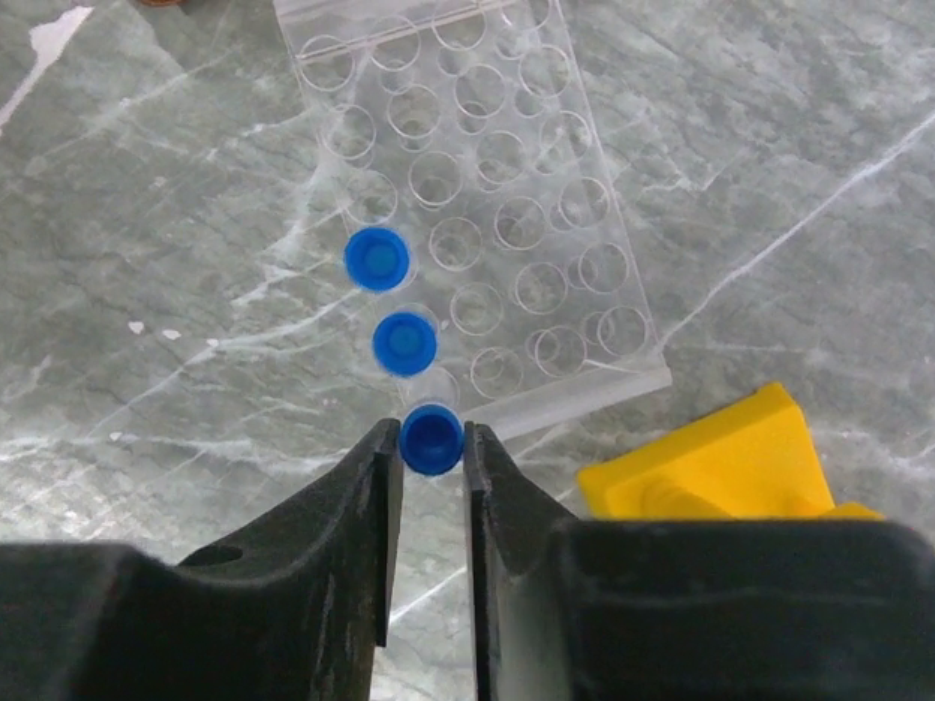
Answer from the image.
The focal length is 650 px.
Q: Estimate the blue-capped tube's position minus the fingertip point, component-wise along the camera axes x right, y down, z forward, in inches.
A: (0.0, -0.1, -0.4)
